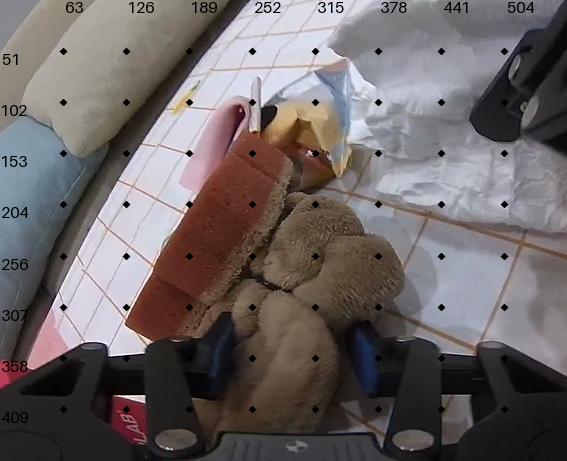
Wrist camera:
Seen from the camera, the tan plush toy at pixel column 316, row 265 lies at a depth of 14.1 centimeters.
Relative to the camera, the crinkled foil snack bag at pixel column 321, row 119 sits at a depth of 19.7 centimeters.
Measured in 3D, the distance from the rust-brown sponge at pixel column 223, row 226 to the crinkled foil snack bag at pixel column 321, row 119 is 7.9 centimeters.
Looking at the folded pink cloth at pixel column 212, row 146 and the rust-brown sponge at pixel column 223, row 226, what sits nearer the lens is the rust-brown sponge.
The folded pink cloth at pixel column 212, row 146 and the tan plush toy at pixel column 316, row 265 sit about 12.1 centimeters from each other.
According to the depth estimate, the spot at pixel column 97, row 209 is 48.0 centimeters from the camera.
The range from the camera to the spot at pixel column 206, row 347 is 11.0 centimeters.
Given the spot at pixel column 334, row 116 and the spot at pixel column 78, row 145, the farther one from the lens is the spot at pixel column 78, row 145.
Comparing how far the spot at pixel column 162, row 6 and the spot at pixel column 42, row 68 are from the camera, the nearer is the spot at pixel column 162, row 6.
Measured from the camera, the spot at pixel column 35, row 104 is 54.0 centimeters away.
